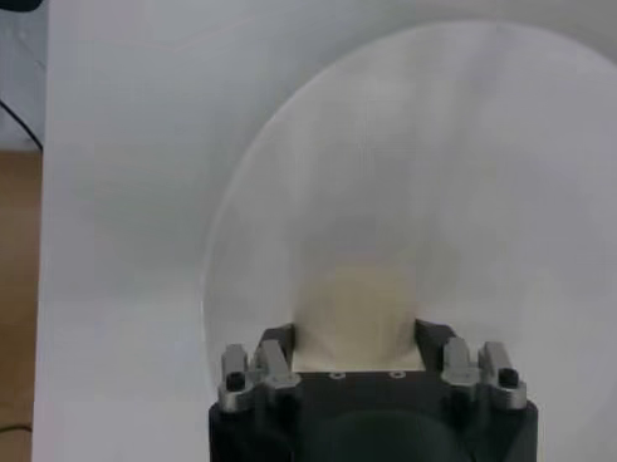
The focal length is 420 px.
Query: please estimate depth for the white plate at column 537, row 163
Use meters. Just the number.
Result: 0.240
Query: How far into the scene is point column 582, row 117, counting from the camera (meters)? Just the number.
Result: 0.229
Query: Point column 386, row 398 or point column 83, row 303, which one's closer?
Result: point column 386, row 398
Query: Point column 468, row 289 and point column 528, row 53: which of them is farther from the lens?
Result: point column 468, row 289
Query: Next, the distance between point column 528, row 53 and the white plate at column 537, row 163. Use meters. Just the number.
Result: 0.064
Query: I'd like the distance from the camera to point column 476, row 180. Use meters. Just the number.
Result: 0.242
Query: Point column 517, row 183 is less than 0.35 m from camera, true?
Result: yes
